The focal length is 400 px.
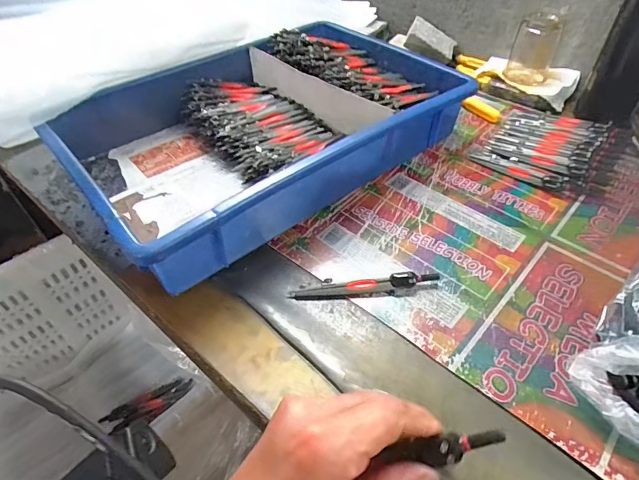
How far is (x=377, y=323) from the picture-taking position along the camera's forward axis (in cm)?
33.6

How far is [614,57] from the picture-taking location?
491mm

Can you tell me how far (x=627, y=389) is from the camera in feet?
0.953

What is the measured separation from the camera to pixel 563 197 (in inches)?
17.32

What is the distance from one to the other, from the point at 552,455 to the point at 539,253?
0.185m

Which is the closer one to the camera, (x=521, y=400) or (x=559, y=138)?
(x=521, y=400)

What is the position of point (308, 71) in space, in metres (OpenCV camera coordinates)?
(-0.013, -0.208, 0.499)

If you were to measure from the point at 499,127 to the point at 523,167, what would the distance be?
0.093 m

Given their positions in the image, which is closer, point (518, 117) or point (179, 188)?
point (179, 188)

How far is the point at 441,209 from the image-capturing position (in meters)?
0.431

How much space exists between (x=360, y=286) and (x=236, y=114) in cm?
26.3

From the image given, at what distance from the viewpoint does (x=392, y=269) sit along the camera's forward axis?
373mm

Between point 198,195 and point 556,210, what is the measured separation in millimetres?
383

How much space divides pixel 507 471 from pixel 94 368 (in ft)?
2.177

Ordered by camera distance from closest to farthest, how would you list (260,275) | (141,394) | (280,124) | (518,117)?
(260,275), (280,124), (518,117), (141,394)

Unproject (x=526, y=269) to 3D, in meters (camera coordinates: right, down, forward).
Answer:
(0.190, 0.027, 0.371)

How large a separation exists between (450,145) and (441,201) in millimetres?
115

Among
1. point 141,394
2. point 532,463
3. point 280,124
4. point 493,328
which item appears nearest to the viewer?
point 532,463

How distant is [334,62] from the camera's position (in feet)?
1.678

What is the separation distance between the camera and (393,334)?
328 millimetres

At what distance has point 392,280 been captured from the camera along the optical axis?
14.02 inches

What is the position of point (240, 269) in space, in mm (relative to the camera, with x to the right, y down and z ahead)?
(-73, 28, 374)

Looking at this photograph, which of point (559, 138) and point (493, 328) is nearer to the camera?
point (493, 328)
